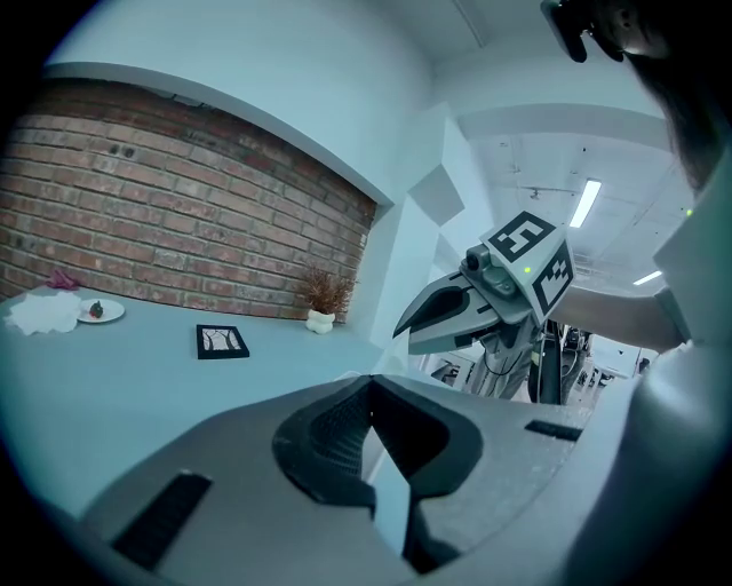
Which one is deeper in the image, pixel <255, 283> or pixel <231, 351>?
Pixel <255, 283>.

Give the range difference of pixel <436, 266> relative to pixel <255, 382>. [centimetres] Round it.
128 centimetres.

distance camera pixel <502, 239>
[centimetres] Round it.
14 centimetres.

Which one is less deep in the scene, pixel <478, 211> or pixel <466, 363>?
Pixel <466, 363>.

